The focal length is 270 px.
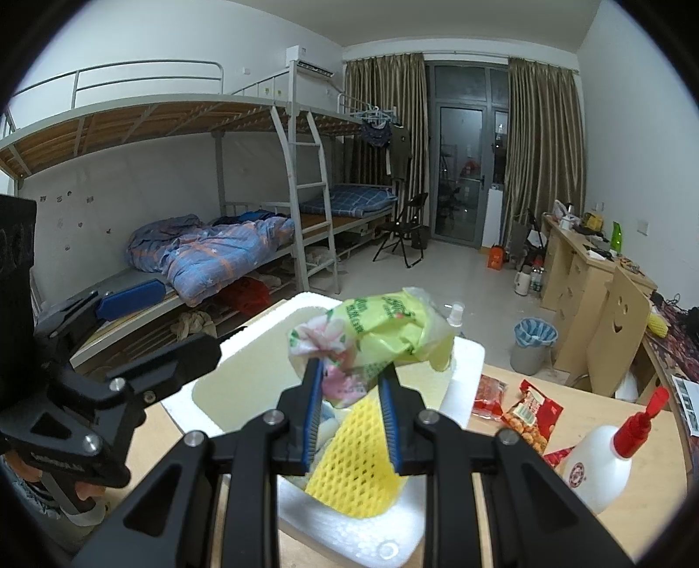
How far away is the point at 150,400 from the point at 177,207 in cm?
242.6

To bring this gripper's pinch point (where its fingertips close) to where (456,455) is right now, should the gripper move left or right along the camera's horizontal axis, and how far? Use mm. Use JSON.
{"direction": "right", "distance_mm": 28}

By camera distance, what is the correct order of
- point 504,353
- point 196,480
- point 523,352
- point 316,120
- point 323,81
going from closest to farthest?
1. point 196,480
2. point 523,352
3. point 504,353
4. point 316,120
5. point 323,81

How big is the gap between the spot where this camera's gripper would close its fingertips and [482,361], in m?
0.107

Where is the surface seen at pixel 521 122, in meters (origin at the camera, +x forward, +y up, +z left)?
(2.200, 2.111, -2.062)

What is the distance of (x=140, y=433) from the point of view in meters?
0.249

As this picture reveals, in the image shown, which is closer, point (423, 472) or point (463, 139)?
point (423, 472)

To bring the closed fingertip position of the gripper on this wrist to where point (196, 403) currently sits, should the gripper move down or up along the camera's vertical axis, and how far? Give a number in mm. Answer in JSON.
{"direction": "down", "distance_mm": 33}

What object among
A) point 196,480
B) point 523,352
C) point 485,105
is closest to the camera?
point 196,480

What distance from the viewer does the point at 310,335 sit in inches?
4.68

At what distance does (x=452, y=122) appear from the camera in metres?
2.801

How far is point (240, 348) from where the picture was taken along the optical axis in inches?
7.42

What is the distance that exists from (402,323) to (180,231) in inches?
81.68

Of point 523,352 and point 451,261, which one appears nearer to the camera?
point 523,352

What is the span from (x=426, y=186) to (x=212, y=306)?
2.934 meters

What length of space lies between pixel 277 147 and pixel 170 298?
2.224 m

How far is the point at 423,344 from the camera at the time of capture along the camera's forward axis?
99mm

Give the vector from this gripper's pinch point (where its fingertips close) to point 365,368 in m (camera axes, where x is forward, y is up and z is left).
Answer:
(-0.021, 0.007, -0.005)

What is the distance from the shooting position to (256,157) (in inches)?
95.59

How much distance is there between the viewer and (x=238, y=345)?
19.1 cm

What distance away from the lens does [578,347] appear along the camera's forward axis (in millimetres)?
1146

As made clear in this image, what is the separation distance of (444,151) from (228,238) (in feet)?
10.010

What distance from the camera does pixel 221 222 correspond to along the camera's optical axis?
2.068m

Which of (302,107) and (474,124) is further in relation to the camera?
(474,124)

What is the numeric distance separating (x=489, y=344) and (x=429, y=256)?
1.654m

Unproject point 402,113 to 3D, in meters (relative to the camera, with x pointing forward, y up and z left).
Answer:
(2.889, 2.430, -0.690)

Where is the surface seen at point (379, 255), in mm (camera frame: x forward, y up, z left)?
(3038, 479, -338)
